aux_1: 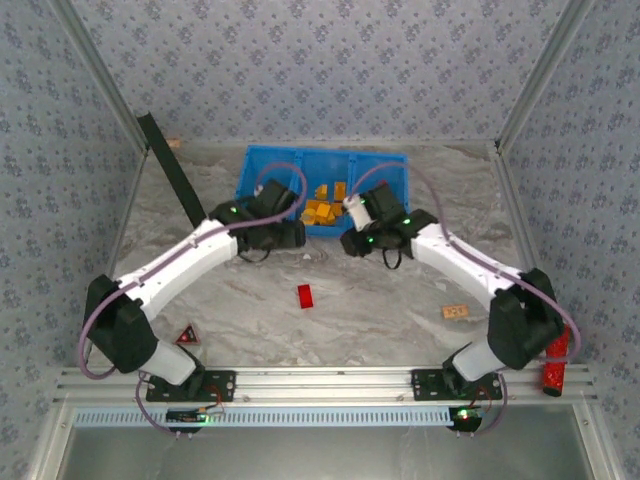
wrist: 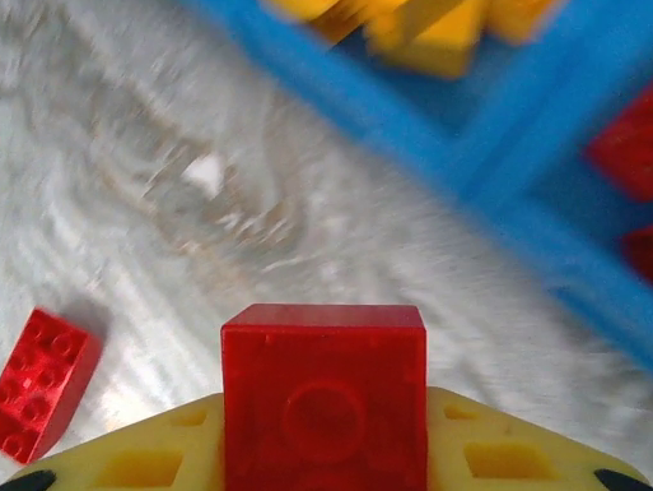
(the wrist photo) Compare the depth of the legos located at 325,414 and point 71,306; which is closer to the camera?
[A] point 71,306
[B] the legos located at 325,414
B
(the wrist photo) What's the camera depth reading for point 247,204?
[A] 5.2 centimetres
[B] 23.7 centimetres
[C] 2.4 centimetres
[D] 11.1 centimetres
B
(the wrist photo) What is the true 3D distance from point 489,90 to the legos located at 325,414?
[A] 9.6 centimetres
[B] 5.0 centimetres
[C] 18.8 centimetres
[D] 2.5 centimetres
C
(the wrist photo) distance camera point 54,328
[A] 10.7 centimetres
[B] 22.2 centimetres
B
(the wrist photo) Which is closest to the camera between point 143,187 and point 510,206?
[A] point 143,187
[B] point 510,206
B
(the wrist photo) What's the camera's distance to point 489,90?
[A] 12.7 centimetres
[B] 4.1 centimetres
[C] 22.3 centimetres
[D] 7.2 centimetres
C
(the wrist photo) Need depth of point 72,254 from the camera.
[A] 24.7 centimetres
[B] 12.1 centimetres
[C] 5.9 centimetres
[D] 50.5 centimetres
A
